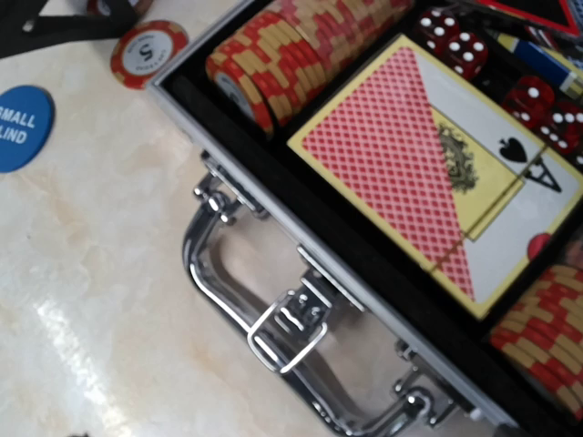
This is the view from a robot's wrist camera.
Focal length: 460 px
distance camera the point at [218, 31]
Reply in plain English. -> I'd estimate 17.5 centimetres.
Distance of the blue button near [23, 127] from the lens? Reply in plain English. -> Its depth is about 21.4 centimetres.
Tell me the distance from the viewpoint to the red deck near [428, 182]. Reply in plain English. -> About 15.3 centimetres.
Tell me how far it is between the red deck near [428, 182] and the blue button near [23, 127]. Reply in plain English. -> Estimated: 19.5 centimetres.
